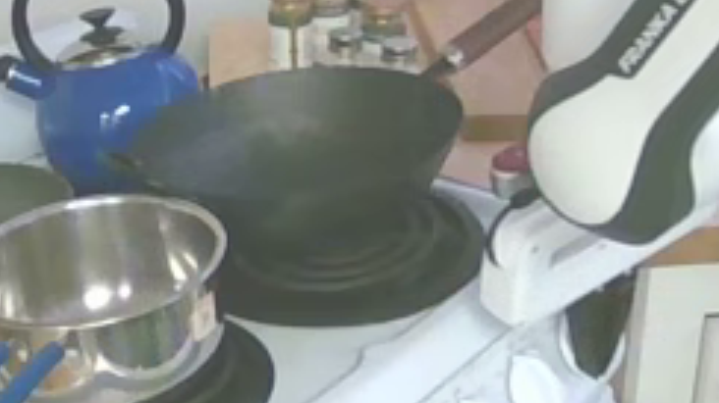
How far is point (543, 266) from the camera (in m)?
0.738
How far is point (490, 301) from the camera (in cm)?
75.5
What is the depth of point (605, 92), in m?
0.571
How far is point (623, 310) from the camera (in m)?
0.817
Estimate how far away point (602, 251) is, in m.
0.765
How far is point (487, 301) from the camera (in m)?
0.758
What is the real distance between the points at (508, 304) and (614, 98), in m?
0.217
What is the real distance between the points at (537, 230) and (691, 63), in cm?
21.8
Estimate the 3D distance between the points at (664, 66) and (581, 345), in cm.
35.6
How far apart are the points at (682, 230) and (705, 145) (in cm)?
26.2
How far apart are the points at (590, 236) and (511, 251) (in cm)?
6.7
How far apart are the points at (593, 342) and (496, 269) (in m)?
0.132
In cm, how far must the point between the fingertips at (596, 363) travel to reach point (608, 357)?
1.5
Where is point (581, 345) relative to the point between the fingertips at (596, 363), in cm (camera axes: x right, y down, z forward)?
-1.5, -1.5, -1.2
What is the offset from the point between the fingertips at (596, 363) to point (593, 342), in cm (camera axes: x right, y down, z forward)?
-1.2, -2.1, -3.0
